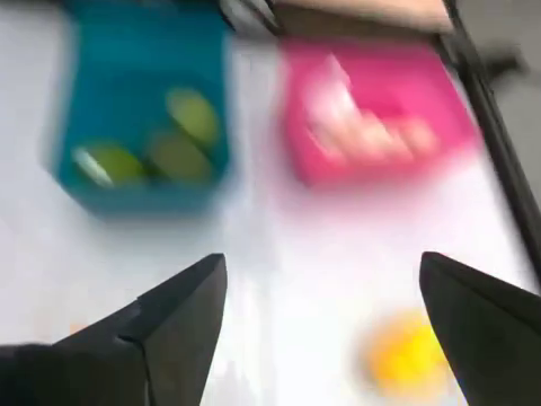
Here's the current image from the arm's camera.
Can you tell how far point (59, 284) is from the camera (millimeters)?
around 271 mm
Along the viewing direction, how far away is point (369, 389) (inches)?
around 11.4 in
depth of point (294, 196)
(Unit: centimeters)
around 35.1 cm
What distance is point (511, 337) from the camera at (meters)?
around 0.065 m
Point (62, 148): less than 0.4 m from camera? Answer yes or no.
yes
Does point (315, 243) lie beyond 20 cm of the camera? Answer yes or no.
yes
